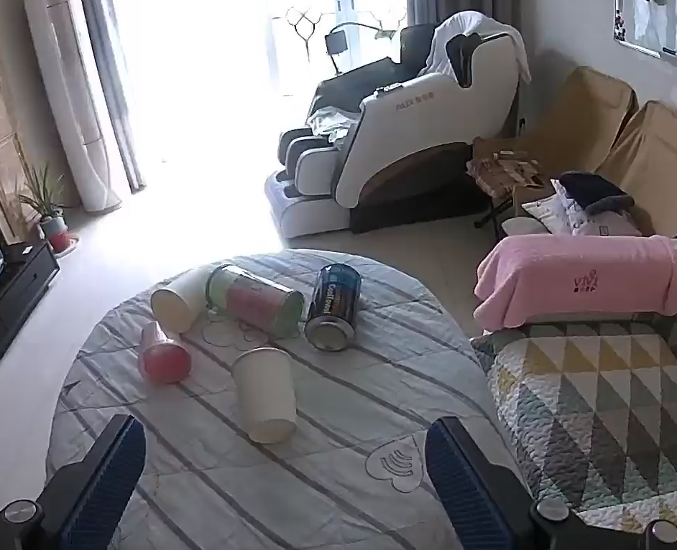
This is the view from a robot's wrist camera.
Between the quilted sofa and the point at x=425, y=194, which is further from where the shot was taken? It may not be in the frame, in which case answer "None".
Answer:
Given the point at x=425, y=194 and the quilted sofa, the farther one from the lens is the point at x=425, y=194.
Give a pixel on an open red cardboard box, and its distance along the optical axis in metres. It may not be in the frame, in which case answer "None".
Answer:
None
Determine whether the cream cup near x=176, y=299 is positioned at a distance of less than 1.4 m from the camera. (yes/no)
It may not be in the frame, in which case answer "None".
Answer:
yes
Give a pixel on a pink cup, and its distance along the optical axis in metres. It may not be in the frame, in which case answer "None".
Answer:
x=162, y=361, 0.51 m
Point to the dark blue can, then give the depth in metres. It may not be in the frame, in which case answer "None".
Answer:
x=333, y=309, 0.55 m
